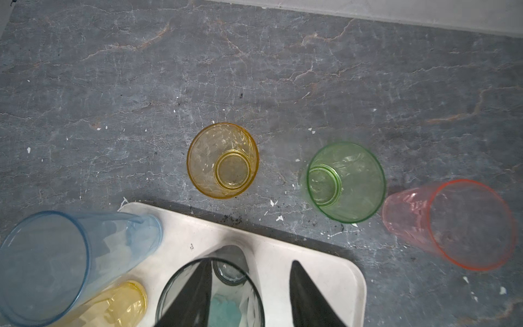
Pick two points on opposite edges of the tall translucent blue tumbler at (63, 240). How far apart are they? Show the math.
Actual span ≈ 8.0 cm
Opposite edges: (44, 211), (97, 292)
Apparent span = √((97 - 44)² + (292 - 211)²) = 97 px
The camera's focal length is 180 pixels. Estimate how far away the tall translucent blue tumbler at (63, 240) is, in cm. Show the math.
Distance = focal length · actual span / apparent span = 180 · 8.0 / 97 = 14.8 cm
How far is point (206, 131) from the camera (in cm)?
21.7
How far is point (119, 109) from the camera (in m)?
0.33
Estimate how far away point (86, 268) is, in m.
0.15
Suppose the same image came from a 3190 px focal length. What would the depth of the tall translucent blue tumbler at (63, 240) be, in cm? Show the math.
Distance = focal length · actual span / apparent span = 3190 · 8.0 / 97 = 263.1 cm
